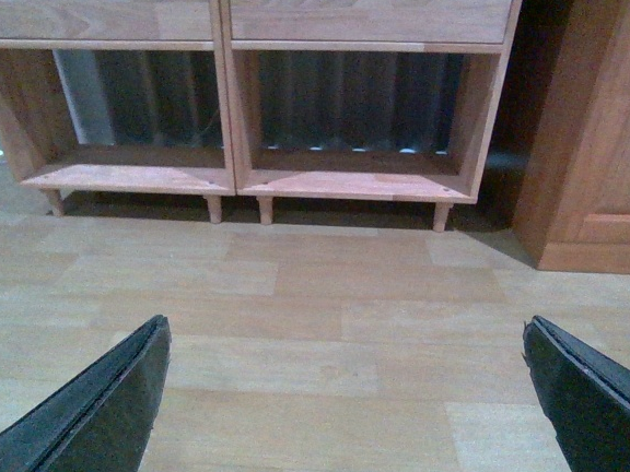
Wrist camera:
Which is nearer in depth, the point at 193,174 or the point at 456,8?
Measured from the camera, the closer of the point at 193,174 and the point at 456,8 is the point at 456,8.

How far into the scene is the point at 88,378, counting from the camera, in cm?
In this image, the depth of the point at 88,378 is roughly 7.6 centimetres.

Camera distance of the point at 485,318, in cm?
The point at 485,318 has a depth from the camera of 87.3 centimetres.

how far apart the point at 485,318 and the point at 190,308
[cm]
Straight-line distance, the point at 485,318 to the point at 190,308: 59.4 centimetres.

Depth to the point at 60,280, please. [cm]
From the look of it, the point at 60,280 is 94.6 centimetres from the camera.

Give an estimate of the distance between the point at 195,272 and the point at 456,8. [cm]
Taking depth into account, the point at 195,272 and the point at 456,8 are 78.9 centimetres apart.

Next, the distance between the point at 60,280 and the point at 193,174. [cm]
distance from the point at 60,280 to the point at 193,174 is roughly 41.8 centimetres

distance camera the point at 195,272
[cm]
The camera is separated from the point at 195,272 by 97.9 centimetres.

